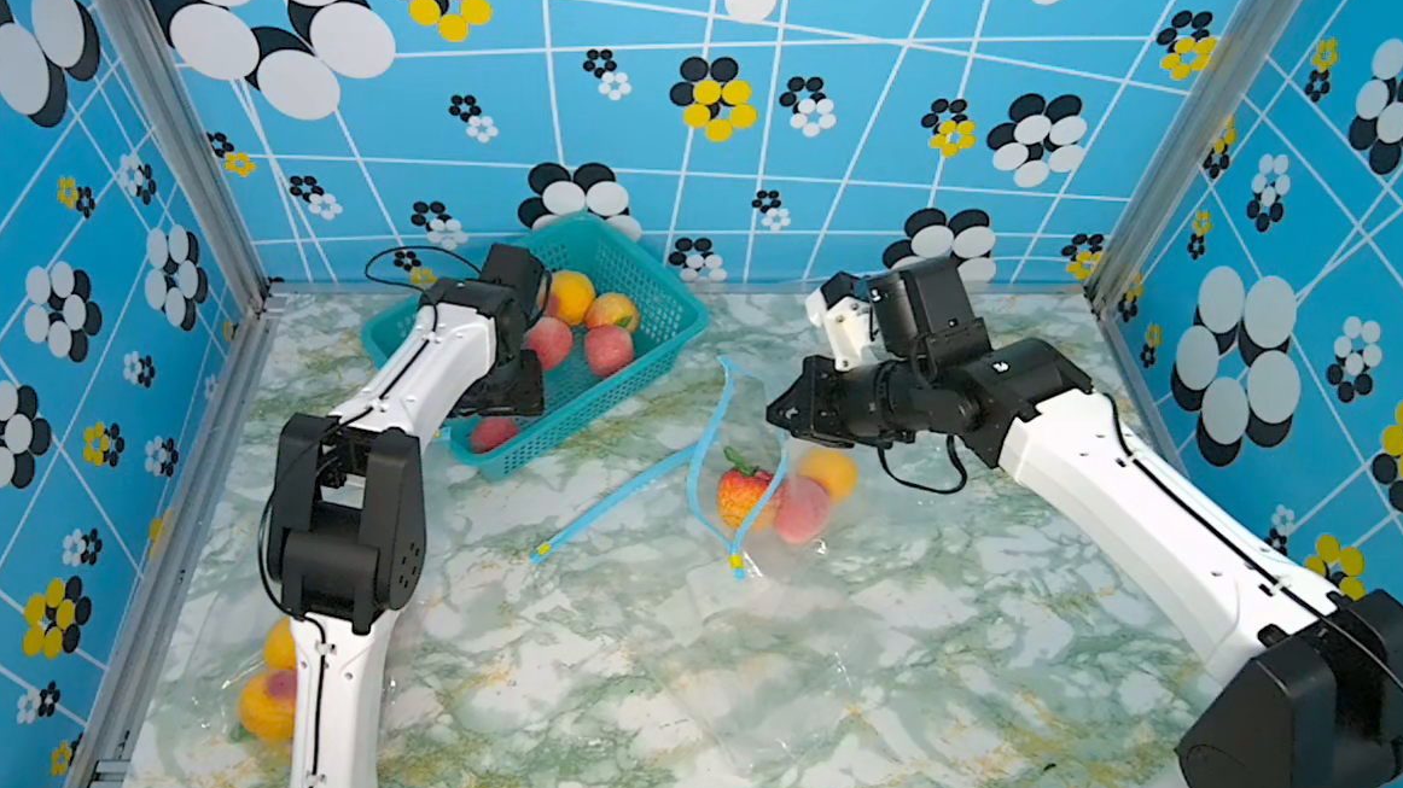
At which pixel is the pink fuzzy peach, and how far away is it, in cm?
(805, 509), 87.9 cm
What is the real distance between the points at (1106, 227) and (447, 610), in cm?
98.0
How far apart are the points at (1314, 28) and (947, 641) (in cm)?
72.2
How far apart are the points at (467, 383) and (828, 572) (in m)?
0.472
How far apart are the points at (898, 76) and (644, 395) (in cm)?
47.9
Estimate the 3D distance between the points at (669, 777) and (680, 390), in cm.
46.0
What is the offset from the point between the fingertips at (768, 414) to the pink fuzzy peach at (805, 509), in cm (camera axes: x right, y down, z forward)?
4.6, 9.7, 5.8
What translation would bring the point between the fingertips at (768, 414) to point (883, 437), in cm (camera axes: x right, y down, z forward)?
7.3, 1.3, -11.2
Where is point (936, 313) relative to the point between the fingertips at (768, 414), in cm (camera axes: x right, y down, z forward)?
8.9, -8.2, -18.9
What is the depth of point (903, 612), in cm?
93.3
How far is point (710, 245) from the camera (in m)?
1.230
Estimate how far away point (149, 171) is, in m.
1.023
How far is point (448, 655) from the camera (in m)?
0.906
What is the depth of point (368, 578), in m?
0.589
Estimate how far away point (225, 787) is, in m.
0.828
